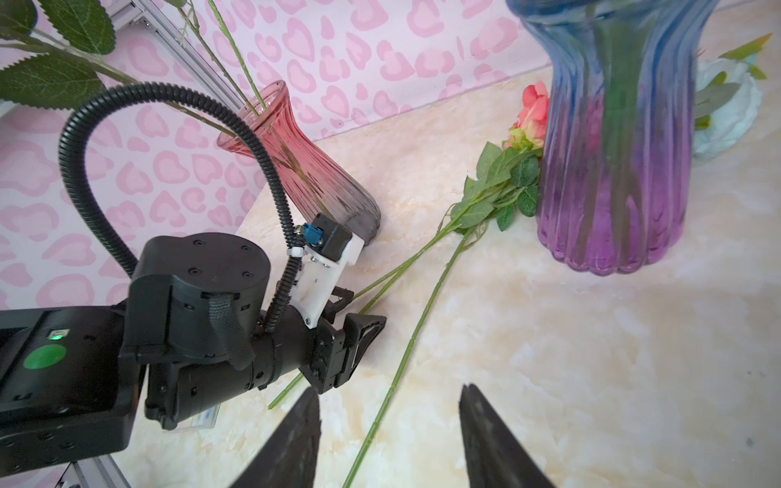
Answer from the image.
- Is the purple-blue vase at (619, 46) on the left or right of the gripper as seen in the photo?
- right
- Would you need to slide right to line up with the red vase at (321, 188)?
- no
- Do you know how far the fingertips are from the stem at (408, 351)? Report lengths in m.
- 0.211 meters
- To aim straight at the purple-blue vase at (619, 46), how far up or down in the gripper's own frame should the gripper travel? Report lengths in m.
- 0.107 meters up
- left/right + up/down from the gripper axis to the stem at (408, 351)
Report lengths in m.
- 0.024 meters right, 0.142 meters down
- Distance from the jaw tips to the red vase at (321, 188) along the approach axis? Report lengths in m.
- 0.285 meters
